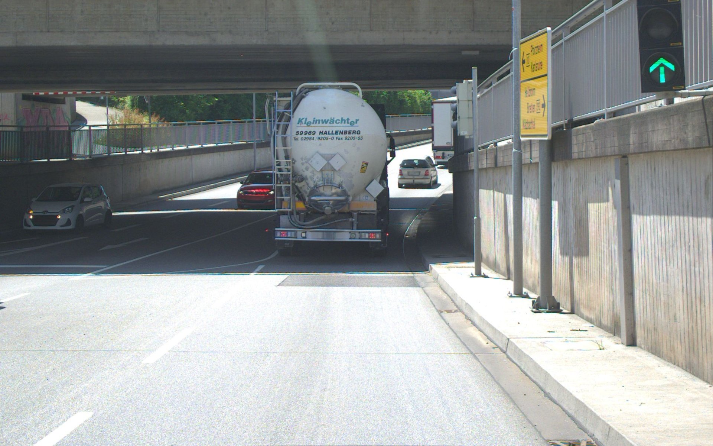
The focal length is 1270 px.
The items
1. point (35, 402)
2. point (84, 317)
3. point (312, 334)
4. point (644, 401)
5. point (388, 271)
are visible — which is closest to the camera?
point (644, 401)

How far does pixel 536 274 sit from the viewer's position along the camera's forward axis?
19183 millimetres

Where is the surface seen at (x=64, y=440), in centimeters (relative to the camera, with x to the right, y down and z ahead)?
(-191, 145, 836)

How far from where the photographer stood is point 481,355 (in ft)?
42.8

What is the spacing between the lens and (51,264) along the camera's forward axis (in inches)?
1074

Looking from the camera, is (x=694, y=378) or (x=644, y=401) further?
(x=694, y=378)

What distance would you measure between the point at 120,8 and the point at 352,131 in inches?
268

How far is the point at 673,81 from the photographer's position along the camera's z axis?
8666 mm

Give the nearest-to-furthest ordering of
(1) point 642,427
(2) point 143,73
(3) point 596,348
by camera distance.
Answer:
1. (1) point 642,427
2. (3) point 596,348
3. (2) point 143,73

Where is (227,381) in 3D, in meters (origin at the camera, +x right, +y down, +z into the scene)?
(-1.11, 1.42, 11.18)

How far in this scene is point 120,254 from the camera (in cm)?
3043

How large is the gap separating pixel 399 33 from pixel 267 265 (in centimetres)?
713

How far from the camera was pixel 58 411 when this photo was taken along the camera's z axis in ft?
31.2

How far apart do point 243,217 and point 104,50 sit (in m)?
16.1

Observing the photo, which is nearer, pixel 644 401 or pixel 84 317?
pixel 644 401

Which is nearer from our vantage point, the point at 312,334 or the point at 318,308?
the point at 312,334

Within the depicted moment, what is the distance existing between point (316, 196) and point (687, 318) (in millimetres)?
16862

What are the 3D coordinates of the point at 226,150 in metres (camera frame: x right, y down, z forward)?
(-6.75, -3.57, 67.19)

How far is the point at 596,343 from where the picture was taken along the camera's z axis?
12.6 m

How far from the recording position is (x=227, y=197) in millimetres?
56101

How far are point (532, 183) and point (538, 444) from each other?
9506mm

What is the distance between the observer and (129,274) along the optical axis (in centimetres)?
2448

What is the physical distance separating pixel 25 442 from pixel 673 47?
16.6 ft
